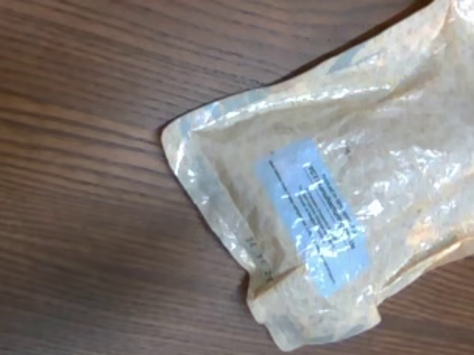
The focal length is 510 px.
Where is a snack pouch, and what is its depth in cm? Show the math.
Location: (387, 165)
Edges: (344, 51), (448, 260)
Size in the image = √((448 − 344)² + (260 − 51)²) = 233 px
True size ≈ 13.0 cm
Distance = focal length × true size / size in the image = 510 × 13.0 / 233 = 28.5 cm
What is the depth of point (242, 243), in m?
0.273
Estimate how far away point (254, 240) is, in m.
0.272
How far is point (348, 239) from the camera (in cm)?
25.4
